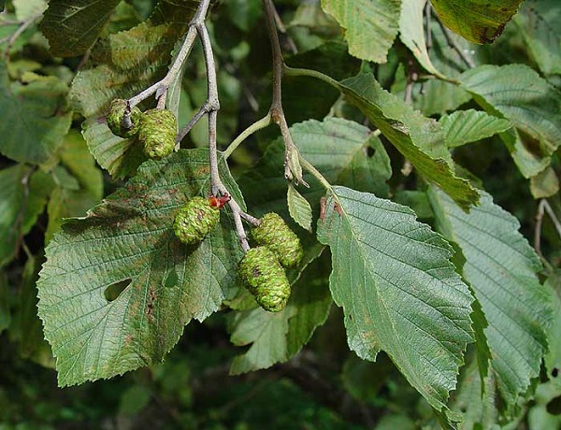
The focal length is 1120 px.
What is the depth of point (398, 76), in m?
0.419
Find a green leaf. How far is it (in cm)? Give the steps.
Position in the image: (135, 267)
Opposite edges: (58, 379), (221, 163)
Size in the image = √((221 - 58)² + (379 - 163)²) = 271 px
True size ≈ 8.0 cm
Depth = focal length · true size / size in the image = 1120 · 8.0 / 271 = 33.1 cm
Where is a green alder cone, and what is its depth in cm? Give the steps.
Position in the image: (265, 279)
Opposite edges: (251, 249), (280, 310)
Size in the image = √((280 - 251)² + (310 - 249)²) = 68 px
True size ≈ 1.8 cm
Depth = focal length · true size / size in the image = 1120 · 1.8 / 68 = 29.6 cm
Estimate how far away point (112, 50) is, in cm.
36.3
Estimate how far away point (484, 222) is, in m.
0.399
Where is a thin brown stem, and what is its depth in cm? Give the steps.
Position in the image: (211, 136)
Opposite edges: (200, 24), (245, 250)
Size in the image = √((245 - 200)² + (250 - 24)²) = 230 px
True size ≈ 6.5 cm
Depth = focal length · true size / size in the image = 1120 · 6.5 / 230 = 31.7 cm
